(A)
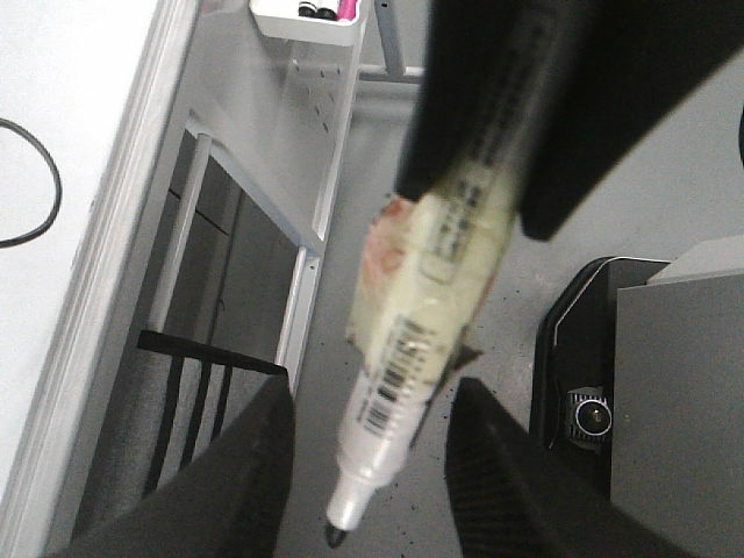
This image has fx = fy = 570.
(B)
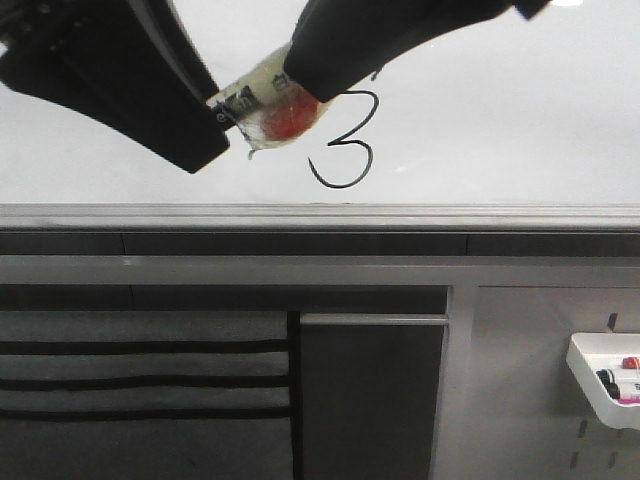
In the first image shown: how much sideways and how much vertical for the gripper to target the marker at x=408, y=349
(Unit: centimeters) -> Right 0.6 cm, then up 2.5 cm.
